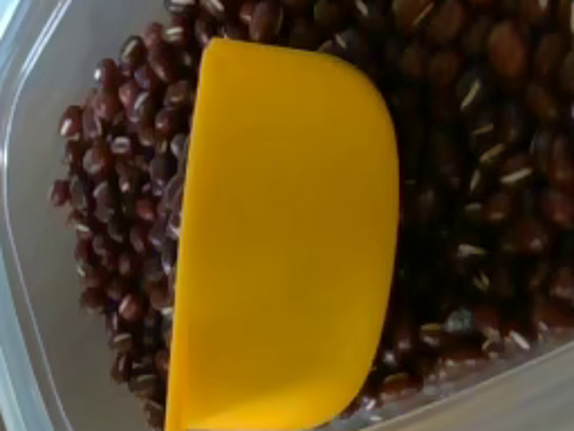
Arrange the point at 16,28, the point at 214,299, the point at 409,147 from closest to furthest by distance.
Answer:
the point at 214,299 < the point at 409,147 < the point at 16,28

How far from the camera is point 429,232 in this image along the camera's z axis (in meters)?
0.13

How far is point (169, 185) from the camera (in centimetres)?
15.5

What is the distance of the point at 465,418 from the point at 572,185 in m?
0.04

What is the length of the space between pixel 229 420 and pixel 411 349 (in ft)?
0.14

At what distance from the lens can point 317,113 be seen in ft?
0.38

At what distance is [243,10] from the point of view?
0.474 feet

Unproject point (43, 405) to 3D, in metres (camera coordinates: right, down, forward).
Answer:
(-0.055, 0.043, 0.156)

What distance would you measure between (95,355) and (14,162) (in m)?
0.05

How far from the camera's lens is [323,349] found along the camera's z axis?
0.11 meters

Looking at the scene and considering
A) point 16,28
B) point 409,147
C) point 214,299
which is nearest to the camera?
point 214,299

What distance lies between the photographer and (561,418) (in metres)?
0.08

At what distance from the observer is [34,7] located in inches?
5.81

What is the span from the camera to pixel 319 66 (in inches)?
4.81

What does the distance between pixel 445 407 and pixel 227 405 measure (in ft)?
0.10

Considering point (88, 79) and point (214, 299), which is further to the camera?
point (88, 79)

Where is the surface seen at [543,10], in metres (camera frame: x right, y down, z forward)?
(0.035, -0.028, 0.109)

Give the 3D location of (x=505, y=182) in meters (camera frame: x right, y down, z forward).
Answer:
(0.033, -0.005, 0.120)

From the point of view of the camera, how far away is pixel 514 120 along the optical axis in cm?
11.8

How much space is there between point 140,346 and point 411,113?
0.08m

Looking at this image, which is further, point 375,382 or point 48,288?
point 48,288

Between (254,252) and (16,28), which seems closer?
(254,252)

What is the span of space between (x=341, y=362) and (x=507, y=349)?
0.084ft
